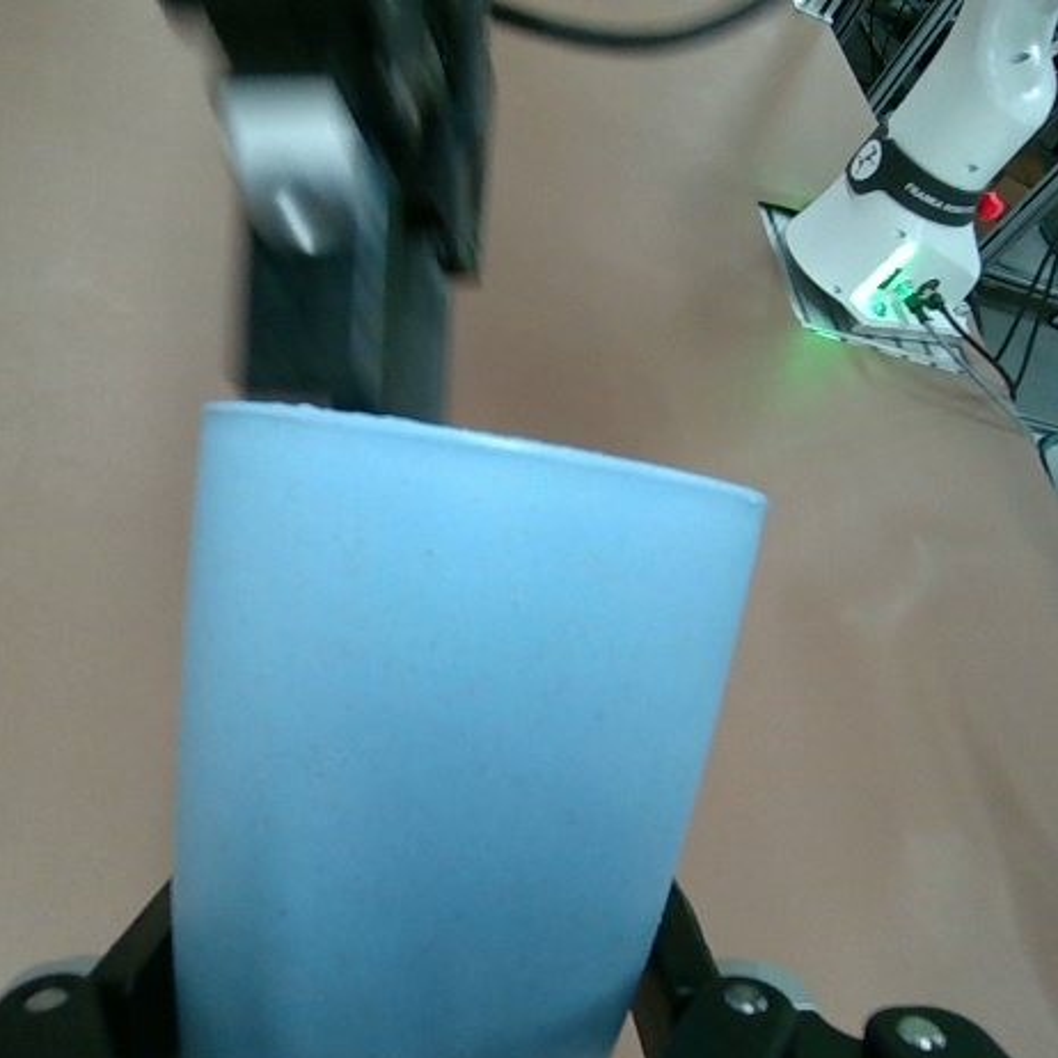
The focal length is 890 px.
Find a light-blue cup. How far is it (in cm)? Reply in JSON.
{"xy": [461, 635], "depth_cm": 8.9}
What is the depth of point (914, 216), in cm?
84.2
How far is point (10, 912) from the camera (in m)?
0.386
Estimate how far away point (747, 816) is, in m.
0.544
